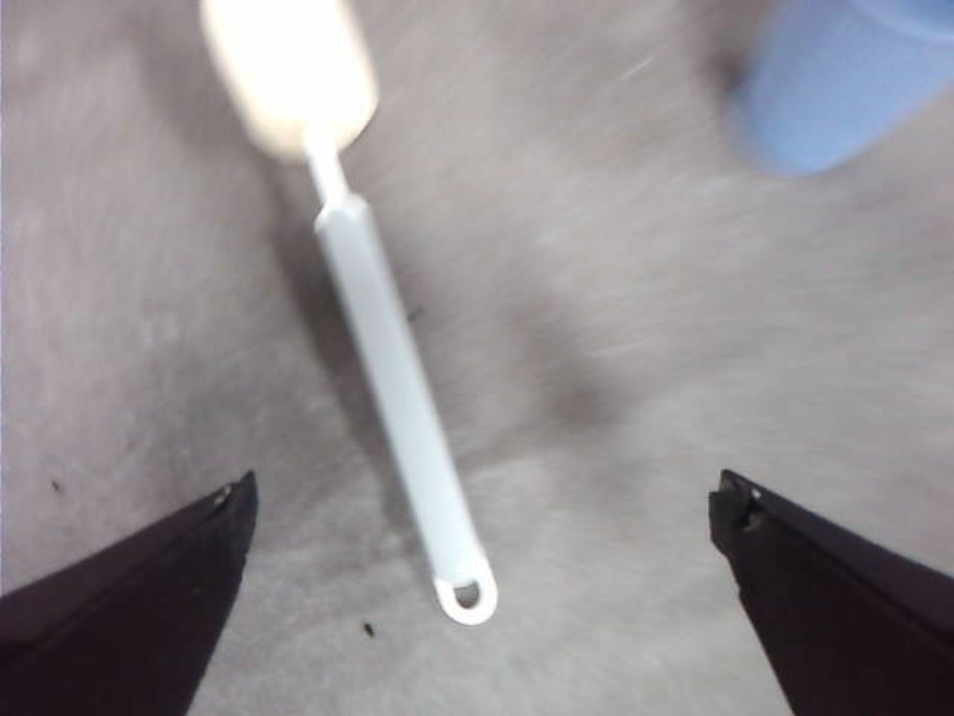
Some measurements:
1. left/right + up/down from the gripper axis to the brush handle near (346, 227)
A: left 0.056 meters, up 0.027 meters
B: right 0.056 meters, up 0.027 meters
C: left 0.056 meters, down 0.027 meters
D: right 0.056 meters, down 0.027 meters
A
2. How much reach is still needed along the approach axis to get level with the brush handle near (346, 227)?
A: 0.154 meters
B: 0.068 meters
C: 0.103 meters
A
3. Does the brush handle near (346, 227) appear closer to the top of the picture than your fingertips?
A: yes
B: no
A
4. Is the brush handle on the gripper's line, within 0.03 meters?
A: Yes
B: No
B
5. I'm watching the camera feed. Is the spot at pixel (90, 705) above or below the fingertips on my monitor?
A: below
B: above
A
